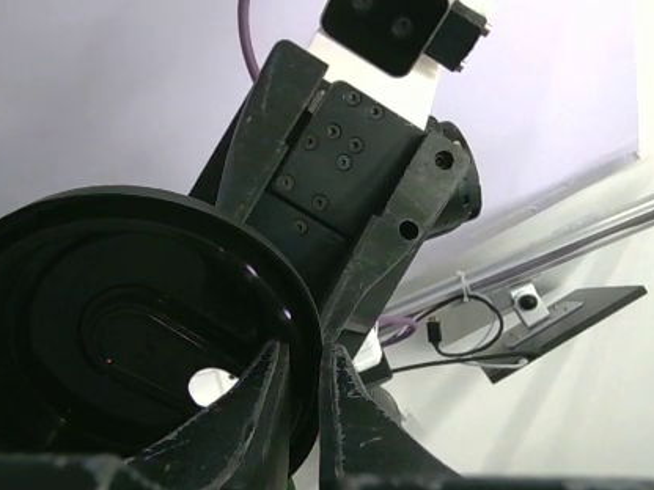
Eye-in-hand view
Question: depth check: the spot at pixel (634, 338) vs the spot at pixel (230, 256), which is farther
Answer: The spot at pixel (634, 338)

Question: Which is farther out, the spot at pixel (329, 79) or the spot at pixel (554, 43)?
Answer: The spot at pixel (554, 43)

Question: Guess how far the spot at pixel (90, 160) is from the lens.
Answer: 28.0 inches

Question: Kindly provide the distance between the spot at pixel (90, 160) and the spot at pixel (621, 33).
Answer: 25.8 inches

